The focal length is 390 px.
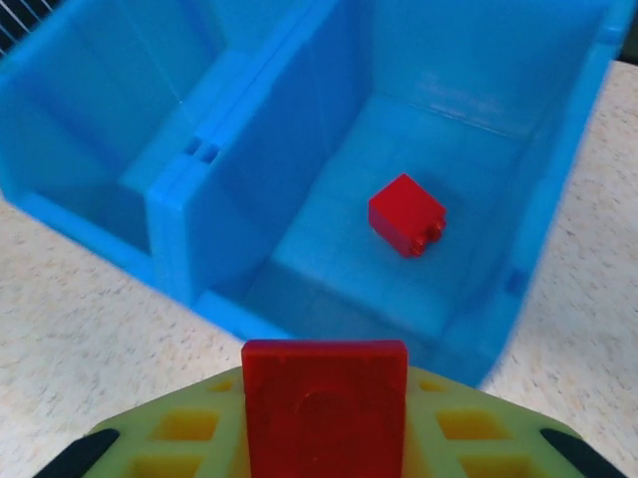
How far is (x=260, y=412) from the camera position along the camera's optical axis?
0.07m

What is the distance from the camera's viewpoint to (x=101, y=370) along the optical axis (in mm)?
262

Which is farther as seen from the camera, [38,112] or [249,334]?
[38,112]

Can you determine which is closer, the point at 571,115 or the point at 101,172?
the point at 571,115

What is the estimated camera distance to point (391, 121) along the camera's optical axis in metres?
0.31

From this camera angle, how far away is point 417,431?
0.06 meters

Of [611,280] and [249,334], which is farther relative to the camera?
[611,280]

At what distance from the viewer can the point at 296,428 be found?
2.88 inches

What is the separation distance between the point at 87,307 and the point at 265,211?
0.16 meters

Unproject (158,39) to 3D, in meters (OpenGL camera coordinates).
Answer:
(-0.126, 0.159, -0.301)

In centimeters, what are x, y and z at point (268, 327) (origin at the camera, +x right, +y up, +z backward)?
(-2.7, -4.4, -20.4)

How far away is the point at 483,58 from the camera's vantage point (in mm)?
248

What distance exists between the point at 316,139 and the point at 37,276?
0.24 m

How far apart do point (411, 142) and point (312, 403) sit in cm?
26.1

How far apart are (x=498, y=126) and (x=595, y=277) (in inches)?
4.85

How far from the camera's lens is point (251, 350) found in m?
0.07

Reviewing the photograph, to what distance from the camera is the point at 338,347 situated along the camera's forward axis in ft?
0.24

